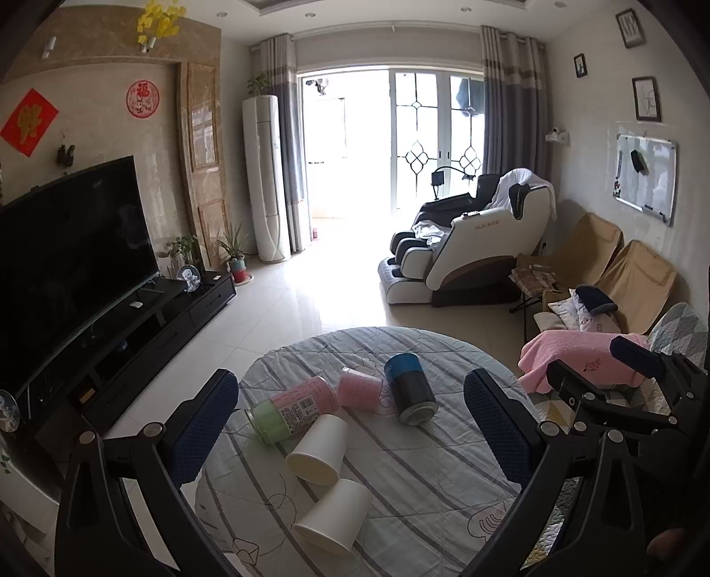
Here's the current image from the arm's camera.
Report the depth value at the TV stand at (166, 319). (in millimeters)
1457 millimeters
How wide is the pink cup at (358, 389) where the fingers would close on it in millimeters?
65 millimeters
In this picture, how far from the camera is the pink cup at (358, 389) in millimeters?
398 millimeters
